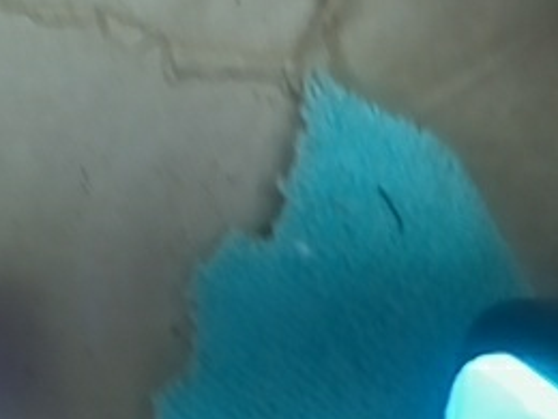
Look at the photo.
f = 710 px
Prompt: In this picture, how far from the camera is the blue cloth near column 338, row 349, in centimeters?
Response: ~11.7 cm

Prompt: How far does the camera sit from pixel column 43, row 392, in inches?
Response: ~5.0 in

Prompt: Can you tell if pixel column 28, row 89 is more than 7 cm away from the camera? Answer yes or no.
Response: yes

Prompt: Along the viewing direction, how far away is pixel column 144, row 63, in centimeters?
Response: ~12.2 cm

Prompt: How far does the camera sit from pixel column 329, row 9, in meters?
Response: ~0.121 m

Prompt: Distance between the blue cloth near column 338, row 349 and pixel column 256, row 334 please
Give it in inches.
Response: ~0.5 in

